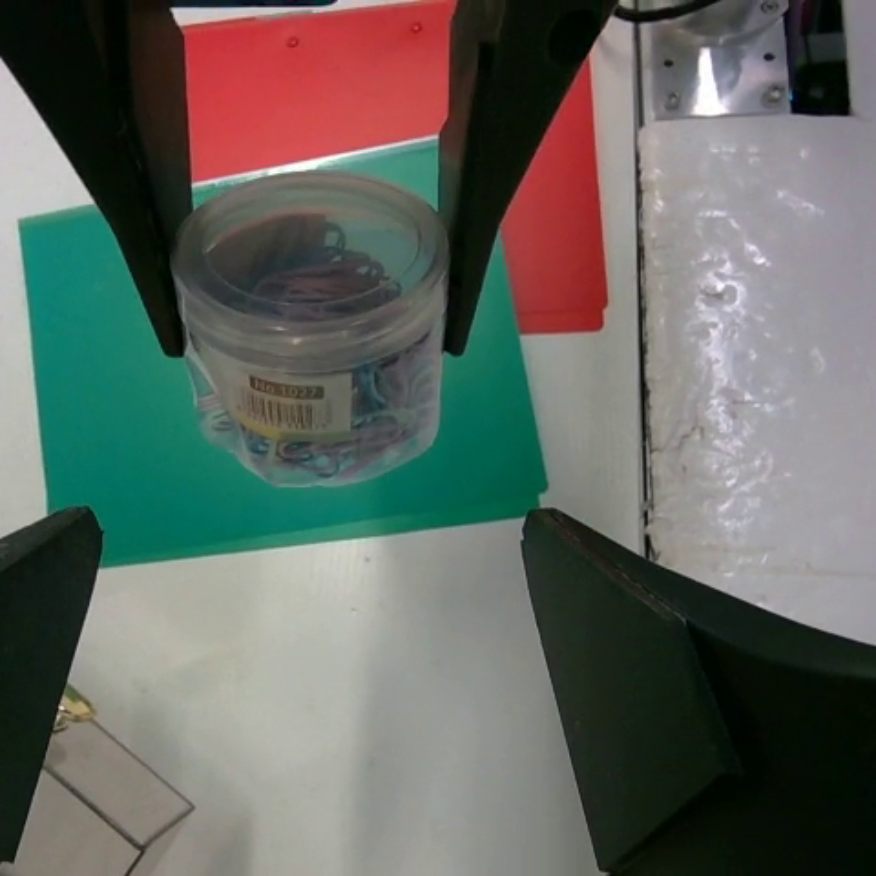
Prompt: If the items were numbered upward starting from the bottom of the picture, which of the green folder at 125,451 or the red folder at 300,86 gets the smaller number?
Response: The green folder

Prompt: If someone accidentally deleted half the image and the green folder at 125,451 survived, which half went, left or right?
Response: Right

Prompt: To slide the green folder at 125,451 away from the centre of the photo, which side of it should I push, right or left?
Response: Right

